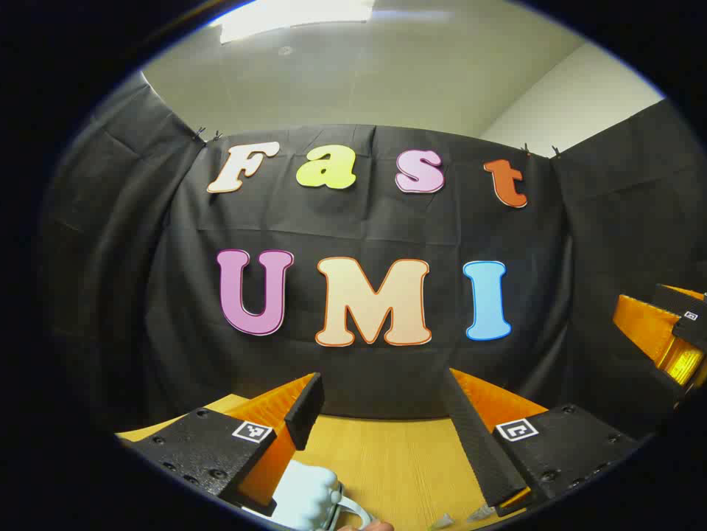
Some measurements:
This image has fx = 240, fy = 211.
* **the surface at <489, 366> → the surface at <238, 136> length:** 154 centimetres
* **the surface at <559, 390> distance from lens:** 52 centimetres
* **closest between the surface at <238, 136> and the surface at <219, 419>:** The surface at <219, 419>
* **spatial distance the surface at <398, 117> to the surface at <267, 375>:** 258 centimetres
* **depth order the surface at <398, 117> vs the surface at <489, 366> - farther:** The surface at <398, 117>
